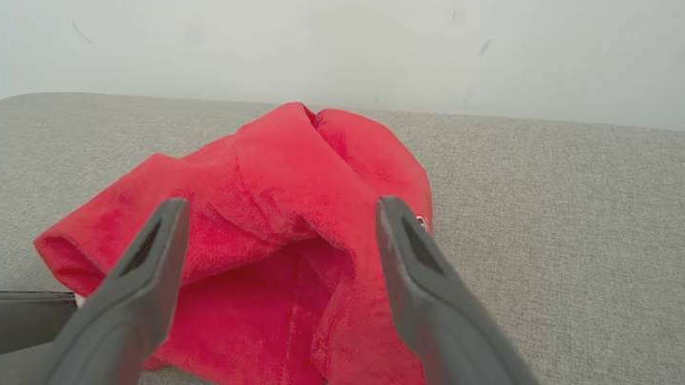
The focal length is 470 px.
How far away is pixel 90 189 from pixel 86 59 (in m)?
0.442

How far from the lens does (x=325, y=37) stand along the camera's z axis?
20.83 inches

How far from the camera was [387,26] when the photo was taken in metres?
0.500

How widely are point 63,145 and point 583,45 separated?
0.495 meters

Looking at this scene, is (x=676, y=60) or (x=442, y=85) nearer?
(x=676, y=60)

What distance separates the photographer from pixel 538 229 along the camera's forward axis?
0.276 m

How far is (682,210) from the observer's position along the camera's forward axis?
0.926 feet

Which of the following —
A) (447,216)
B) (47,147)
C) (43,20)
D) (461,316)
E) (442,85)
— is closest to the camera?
(461,316)

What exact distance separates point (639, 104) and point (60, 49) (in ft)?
2.518

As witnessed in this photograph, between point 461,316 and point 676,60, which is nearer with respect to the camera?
point 461,316

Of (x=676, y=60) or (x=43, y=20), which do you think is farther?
(x=43, y=20)

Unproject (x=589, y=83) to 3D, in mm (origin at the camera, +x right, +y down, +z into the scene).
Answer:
(243, -108, 478)

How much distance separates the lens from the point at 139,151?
1.225 ft

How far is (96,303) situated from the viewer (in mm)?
73

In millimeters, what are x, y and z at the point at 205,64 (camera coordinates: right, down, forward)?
(-184, -172, 605)

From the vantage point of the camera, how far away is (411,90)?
54.3 cm

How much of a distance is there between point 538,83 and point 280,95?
301 mm

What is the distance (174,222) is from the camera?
93 mm

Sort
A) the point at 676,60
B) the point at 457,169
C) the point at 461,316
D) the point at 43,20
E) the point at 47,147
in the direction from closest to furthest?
the point at 461,316 → the point at 457,169 → the point at 47,147 → the point at 676,60 → the point at 43,20

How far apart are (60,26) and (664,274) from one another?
758 millimetres

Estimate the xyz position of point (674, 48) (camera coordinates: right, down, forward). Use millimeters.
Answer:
(298, -130, 436)

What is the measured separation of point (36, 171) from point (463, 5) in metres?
0.423

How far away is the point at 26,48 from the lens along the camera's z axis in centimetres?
69.5
